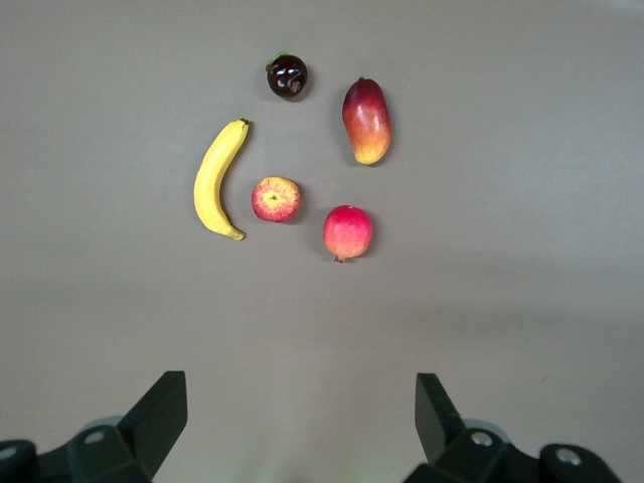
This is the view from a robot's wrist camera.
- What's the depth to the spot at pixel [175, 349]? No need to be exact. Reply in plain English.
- Depth: 0.69 m.
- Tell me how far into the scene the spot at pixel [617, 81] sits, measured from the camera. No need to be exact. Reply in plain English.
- Looks like 0.57 m.
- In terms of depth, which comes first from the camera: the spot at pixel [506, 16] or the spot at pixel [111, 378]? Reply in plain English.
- The spot at pixel [506, 16], it seems.
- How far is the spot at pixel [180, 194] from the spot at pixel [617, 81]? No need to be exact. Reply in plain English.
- Around 0.70 m.
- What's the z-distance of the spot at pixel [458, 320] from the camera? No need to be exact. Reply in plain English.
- Roughly 0.64 m.
